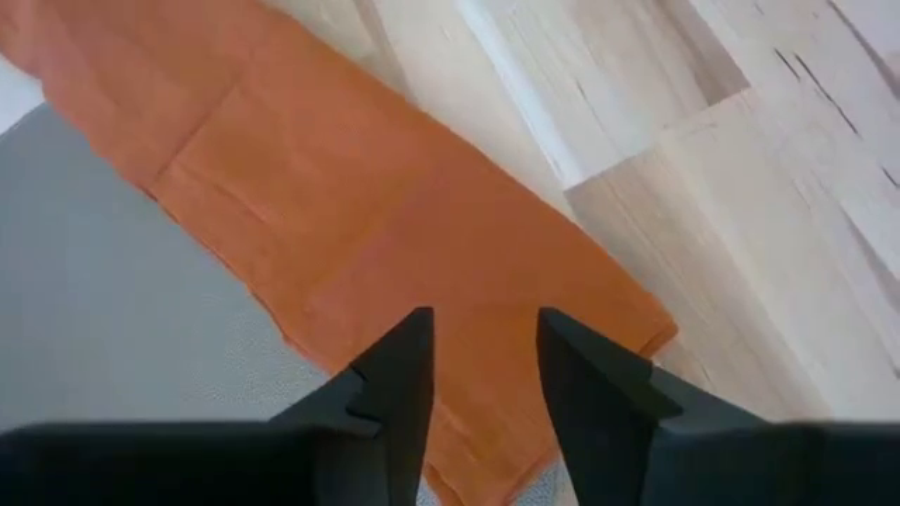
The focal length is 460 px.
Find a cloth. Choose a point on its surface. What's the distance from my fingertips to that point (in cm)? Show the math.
Where the fingertips would meet: pixel (492, 328), depth: about 10.9 cm
Cloth: pixel (355, 211), depth: about 20.3 cm
Forward = object depth - fingertip depth = 20.3 - 10.9 = 9.4 cm
Right of the fingertips: about -5.2 cm
Down from the fingertips: about -3.6 cm
Straight-line distance = sqrt(forward^2 + right^2 + down^2) = sqrt(9.4^2 + (-5.2)^2 + (-3.6)^2) = 11.3 cm
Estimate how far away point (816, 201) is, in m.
0.176
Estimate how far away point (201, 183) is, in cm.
22.3
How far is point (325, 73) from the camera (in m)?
0.217
